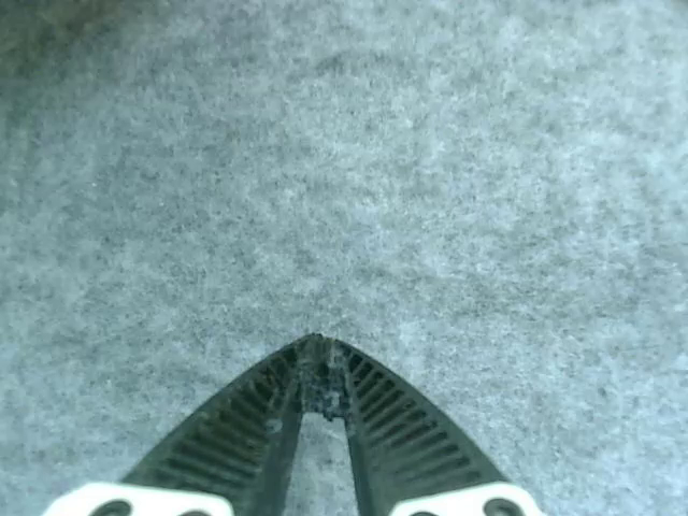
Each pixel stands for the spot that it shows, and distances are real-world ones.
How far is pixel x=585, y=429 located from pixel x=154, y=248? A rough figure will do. Straight line: 13 centimeters.
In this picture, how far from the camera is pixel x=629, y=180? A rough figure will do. Pixel x=629, y=180 sits about 14 centimeters away.
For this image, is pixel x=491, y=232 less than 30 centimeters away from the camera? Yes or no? yes
